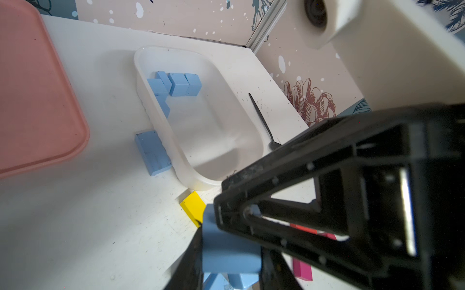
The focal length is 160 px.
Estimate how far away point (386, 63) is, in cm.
6.9
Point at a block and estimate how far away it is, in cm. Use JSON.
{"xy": [157, 161], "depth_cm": 23.3}
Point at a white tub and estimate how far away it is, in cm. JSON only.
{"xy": [209, 135], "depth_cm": 32.4}
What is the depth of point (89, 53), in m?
0.274
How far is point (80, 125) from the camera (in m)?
0.213
